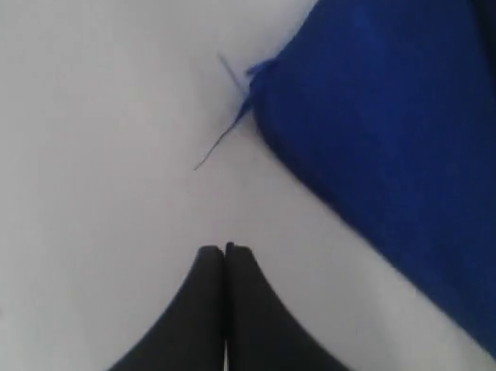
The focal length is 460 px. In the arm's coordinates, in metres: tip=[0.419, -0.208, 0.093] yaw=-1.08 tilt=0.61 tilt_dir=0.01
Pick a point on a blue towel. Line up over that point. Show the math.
Blue towel: at (380, 106)
Spot straight below the gripper: (162, 263)
Gap right in the picture ≈ 0.101 m
Gap up in the picture ≈ 0.073 m
Picture right, in the arm's axes = (cos(yaw), sin(yaw)) = (cos(-1.08), sin(-1.08)) = (0.471, -0.882)
Picture up, in the arm's axes = (-sin(yaw), cos(yaw)) = (0.882, 0.471)
Move = gap right × picture right + gap up × picture up = 0.101 × (0.471, -0.882) + 0.073 × (0.882, 0.471) = (0.112, -0.055) m
Goal = tip + move = (0.419, -0.208) + (0.112, -0.055) = (0.531, -0.263) m
Length of the move = √(0.112² + (-0.055)²) = 0.125 m
Lined up before moving (within 0.02 m)? 0.125 ≥ 0.02, so no
